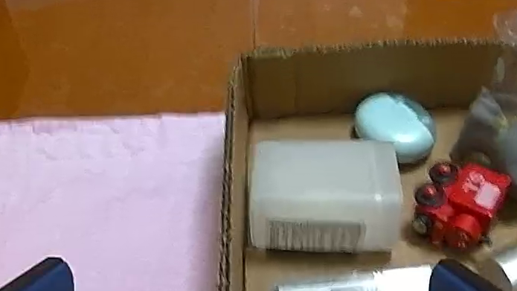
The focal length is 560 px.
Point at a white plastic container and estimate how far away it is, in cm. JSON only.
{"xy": [317, 195], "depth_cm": 29.2}
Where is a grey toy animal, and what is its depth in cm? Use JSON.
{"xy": [515, 147], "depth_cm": 31.2}
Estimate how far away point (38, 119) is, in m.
0.44
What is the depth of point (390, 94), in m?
0.38
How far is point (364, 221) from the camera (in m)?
0.29
